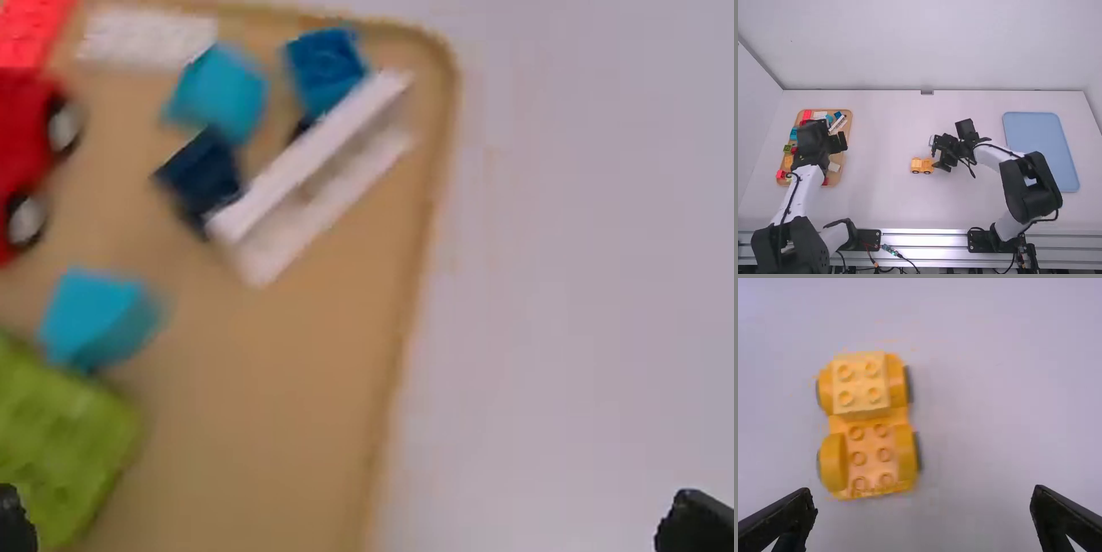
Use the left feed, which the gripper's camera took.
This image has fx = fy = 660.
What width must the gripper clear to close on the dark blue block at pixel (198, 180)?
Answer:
33 mm
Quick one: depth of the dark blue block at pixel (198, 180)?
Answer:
262 mm
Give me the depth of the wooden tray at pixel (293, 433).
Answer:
253 mm
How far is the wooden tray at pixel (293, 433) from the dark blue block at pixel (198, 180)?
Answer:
107 mm
